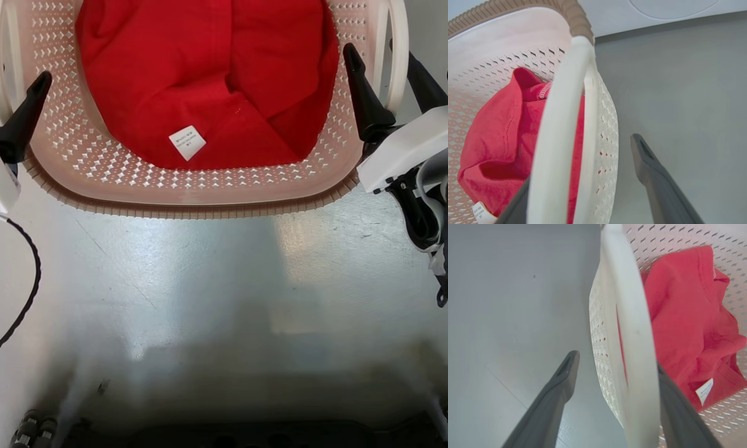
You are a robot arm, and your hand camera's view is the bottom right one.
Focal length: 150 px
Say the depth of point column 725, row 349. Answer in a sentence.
Along the camera's viewing axis, point column 725, row 349 is 13.7 centimetres out.
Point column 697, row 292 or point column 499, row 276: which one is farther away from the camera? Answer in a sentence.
Seen from the camera, of point column 697, row 292 and point column 499, row 276 the further one is point column 499, row 276.
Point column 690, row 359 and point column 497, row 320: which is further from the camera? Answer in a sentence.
Depth comparison of point column 690, row 359 and point column 497, row 320: the farther is point column 497, row 320.
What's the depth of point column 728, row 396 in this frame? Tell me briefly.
Point column 728, row 396 sits 16.8 centimetres from the camera.
